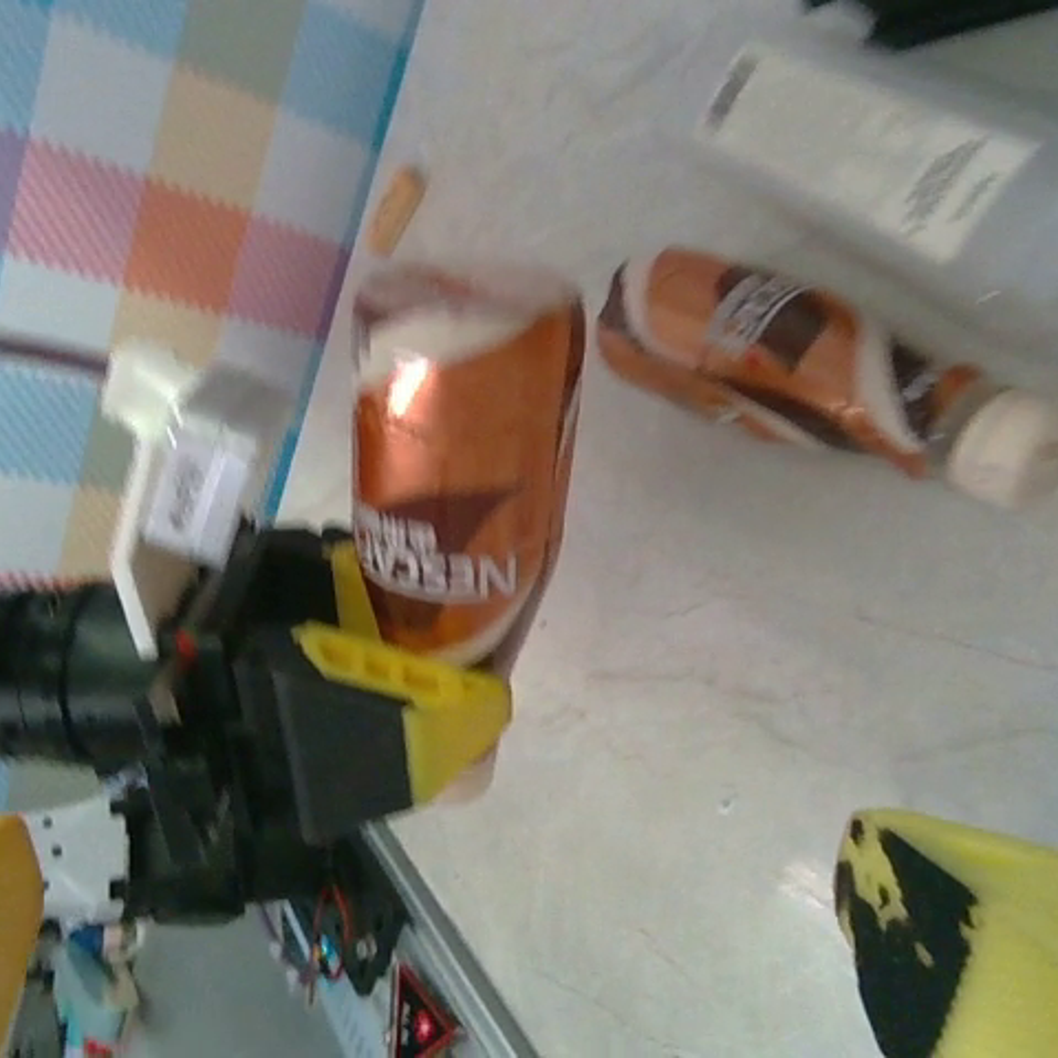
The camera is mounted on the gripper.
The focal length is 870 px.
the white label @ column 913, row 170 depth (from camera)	25 cm
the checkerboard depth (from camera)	66 cm
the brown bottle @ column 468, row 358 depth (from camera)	19 cm
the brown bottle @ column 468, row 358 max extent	10 cm
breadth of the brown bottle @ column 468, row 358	5 cm
